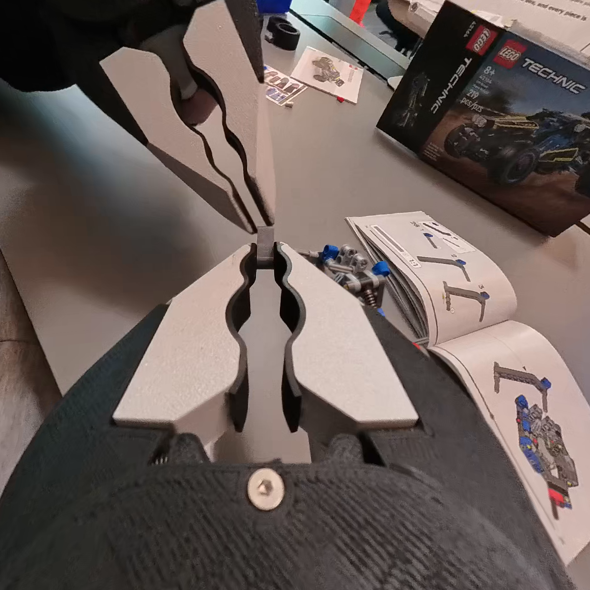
[INFO] camera depth of the open booklet at (x=476, y=303): 27.0cm
[INFO] the point at (x=332, y=383) z distance from camera: 7.4cm
[INFO] range to the point at (x=84, y=392): 6.6cm
[INFO] the point at (x=393, y=61) depth value: 59.9cm
